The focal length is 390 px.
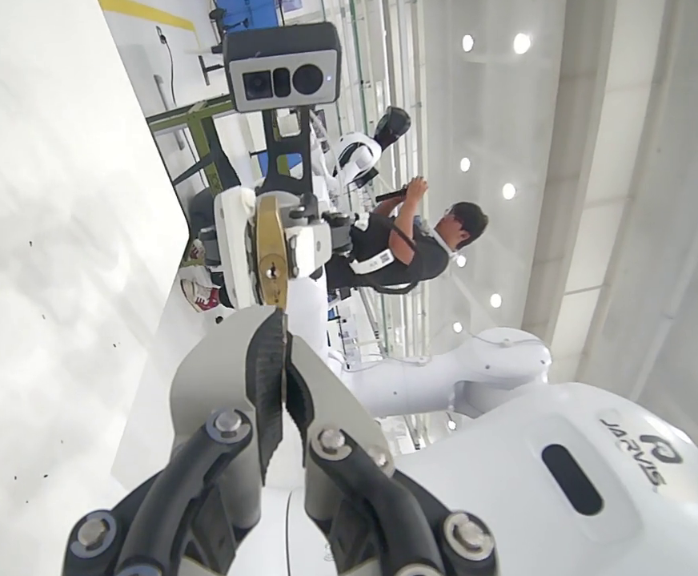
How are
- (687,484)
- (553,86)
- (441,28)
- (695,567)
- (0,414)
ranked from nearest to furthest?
1. (0,414)
2. (695,567)
3. (687,484)
4. (553,86)
5. (441,28)

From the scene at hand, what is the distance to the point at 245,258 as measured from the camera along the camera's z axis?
17.1 centimetres

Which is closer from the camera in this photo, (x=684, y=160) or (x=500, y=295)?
(x=684, y=160)

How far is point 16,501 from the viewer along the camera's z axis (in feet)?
0.638

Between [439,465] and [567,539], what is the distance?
128 millimetres

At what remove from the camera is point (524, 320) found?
5413 millimetres

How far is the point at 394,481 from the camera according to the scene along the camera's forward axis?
0.256 feet

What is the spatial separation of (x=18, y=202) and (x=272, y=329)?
0.959 ft

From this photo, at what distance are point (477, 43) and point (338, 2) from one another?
1.921 metres

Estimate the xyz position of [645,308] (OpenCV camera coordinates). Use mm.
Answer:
(2572, 186, 3610)

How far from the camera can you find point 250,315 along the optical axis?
0.118 meters

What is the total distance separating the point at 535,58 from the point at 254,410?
5.345 metres

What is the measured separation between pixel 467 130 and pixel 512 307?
2.450 metres

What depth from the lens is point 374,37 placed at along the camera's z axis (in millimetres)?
5625

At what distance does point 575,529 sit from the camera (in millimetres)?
301

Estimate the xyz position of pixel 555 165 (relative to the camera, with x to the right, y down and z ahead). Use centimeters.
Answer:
(217.1, -127.8, 450.8)

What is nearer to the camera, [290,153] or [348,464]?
[348,464]

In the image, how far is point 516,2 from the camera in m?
4.530

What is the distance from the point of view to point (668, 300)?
3340 millimetres

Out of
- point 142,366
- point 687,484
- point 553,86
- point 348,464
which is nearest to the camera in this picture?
point 348,464

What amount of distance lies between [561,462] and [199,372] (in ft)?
1.210

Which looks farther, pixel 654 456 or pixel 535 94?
pixel 535 94

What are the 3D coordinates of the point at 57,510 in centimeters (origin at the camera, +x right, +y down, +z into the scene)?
(-20.9, 15.8, 22.5)
